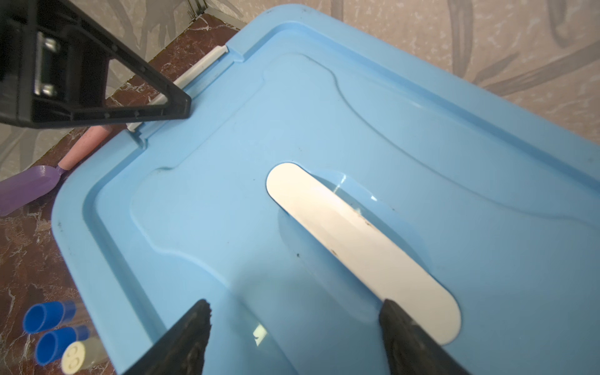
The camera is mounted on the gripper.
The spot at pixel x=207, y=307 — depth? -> 9 cm
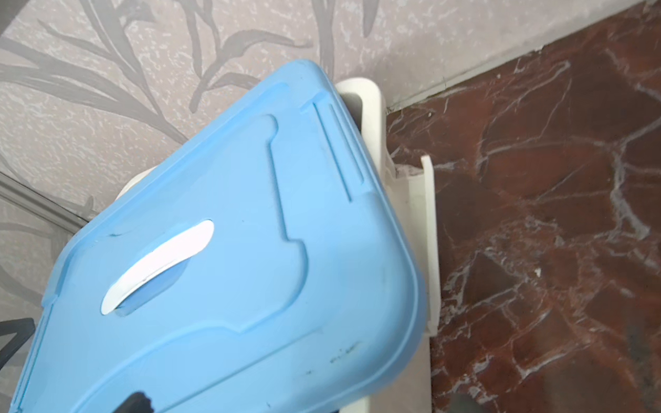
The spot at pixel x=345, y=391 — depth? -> 14 cm
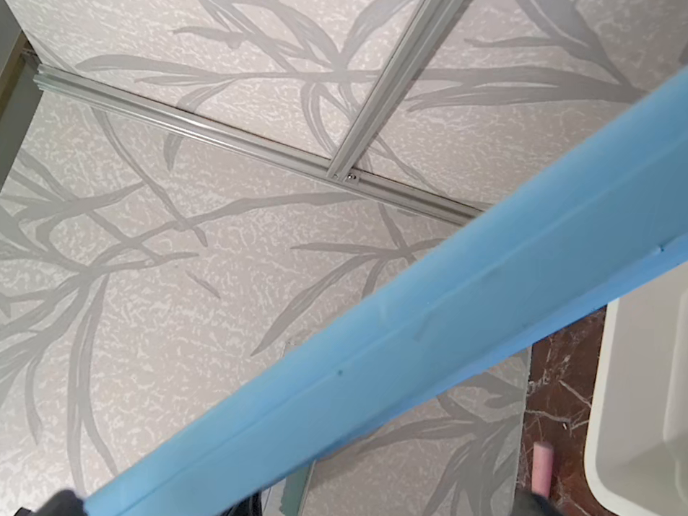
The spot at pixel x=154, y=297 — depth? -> 80 cm
